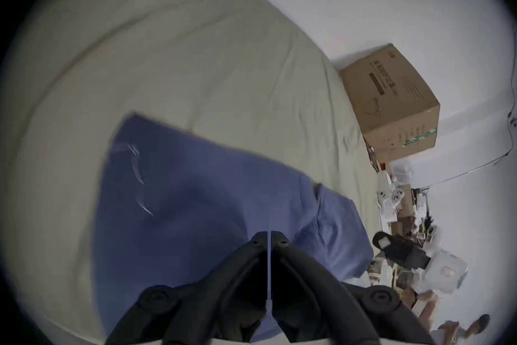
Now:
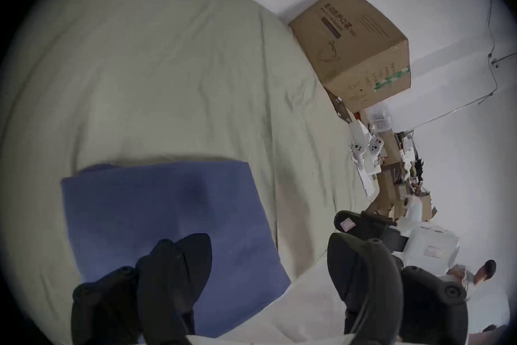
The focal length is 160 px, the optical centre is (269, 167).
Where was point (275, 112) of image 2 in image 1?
[339, 150]
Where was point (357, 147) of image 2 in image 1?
[382, 194]
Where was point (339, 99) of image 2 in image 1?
[371, 149]
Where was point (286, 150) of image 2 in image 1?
[344, 181]
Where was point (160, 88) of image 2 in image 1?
[279, 102]
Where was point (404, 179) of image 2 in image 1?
[413, 233]
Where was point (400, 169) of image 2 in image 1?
[411, 224]
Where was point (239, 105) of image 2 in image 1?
[322, 137]
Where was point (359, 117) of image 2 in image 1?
[384, 168]
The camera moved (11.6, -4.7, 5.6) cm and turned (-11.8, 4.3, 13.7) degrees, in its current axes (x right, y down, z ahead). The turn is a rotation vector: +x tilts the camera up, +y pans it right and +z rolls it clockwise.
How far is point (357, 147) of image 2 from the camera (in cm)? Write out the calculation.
Match in image 1: (382, 194)
Lens distortion: too large to triangulate
Depth by eye ≈ 67.4 cm
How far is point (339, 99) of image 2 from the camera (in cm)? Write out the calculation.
Match in image 1: (371, 149)
Lens distortion: too large to triangulate
Depth by eye ≈ 81.0 cm
